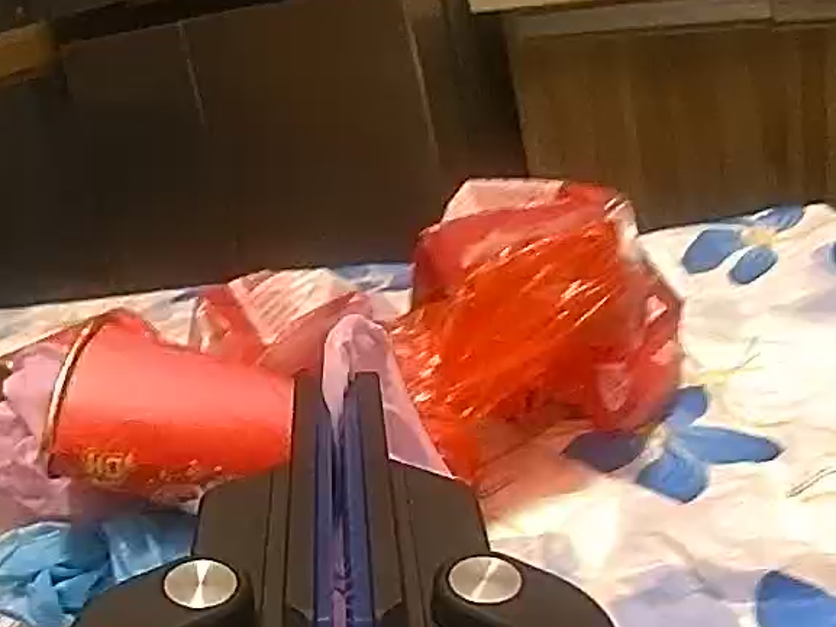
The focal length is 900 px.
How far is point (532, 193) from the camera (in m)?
0.34
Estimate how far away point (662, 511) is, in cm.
28.2
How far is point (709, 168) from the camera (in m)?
0.91
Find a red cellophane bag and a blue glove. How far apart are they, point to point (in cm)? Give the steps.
Red cellophane bag: pixel (542, 317), depth: about 29.7 cm
Blue glove: pixel (35, 572), depth: about 27.7 cm
Difference in the image plane: about 19.4 cm
Depth difference = 29.7 - 27.7 = 2.0 cm
Distance = sqrt(difference in the image plane^2 + depth difference^2) = sqrt(19.4^2 + 2.0^2) = 19.5 cm
